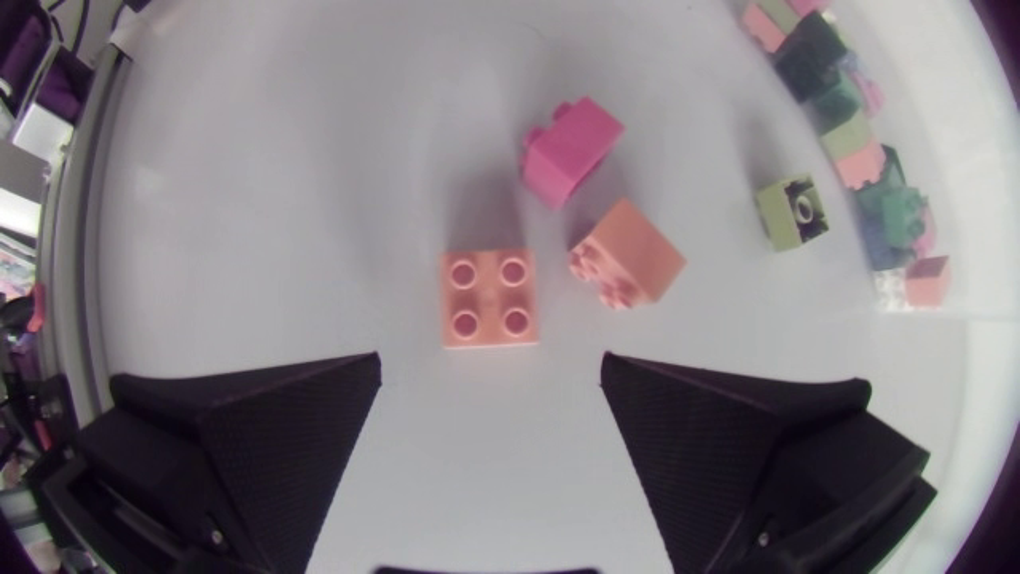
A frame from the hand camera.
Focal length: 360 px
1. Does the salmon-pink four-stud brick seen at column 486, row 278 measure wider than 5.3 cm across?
nope
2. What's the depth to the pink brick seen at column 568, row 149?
11.2 cm
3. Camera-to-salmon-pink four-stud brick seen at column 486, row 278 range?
11.6 cm
